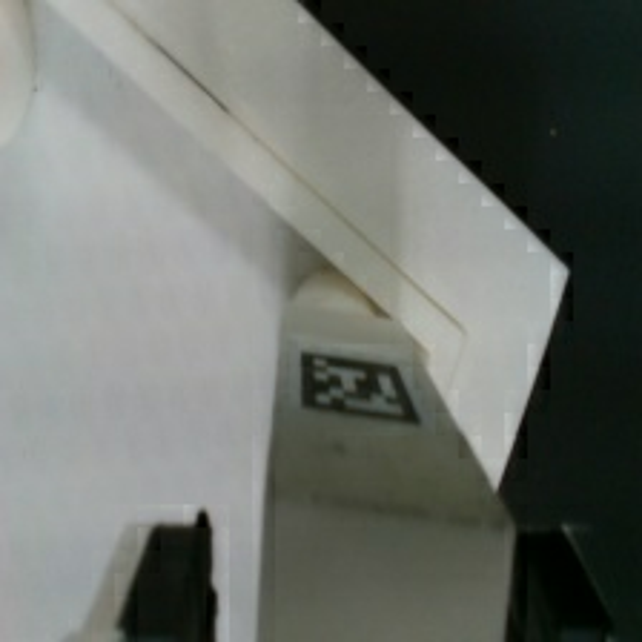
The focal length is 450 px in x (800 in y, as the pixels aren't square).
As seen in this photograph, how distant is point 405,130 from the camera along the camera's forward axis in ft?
0.371

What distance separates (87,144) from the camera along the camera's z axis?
0.135 meters

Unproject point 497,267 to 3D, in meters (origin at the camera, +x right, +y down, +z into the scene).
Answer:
(0.045, -0.007, 0.119)

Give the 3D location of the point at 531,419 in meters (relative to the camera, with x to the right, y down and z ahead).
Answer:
(0.070, 0.020, 0.155)

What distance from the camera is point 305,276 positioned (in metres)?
0.142

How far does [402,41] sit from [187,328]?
8.3cm

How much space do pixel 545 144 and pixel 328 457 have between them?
11.3cm

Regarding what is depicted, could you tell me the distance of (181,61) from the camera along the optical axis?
10.9 cm

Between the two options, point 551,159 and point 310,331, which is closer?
point 310,331

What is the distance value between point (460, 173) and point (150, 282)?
0.093m

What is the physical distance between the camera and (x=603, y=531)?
0.529 ft

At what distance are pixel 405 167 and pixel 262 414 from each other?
0.215 ft

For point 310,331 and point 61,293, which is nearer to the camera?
point 310,331

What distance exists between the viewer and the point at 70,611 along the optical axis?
0.153 meters

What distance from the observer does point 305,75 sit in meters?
0.110

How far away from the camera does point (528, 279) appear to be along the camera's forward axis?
0.120m

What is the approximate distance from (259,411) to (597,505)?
120 millimetres

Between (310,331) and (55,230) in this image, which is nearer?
(310,331)

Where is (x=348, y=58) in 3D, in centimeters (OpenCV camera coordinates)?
(0.5, -3.5, 11.0)

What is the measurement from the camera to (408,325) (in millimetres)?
120
